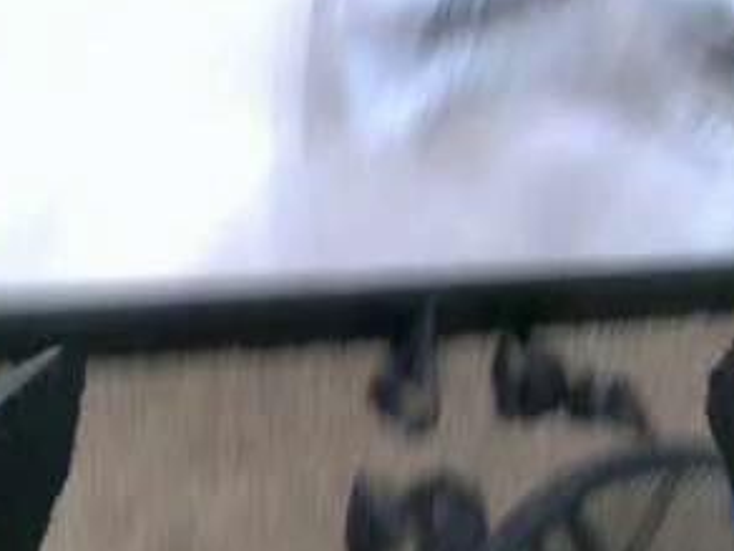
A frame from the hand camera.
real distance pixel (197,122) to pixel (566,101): 21 cm.
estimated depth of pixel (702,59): 47 cm.
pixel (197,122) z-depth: 47 cm.
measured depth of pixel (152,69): 44 cm.
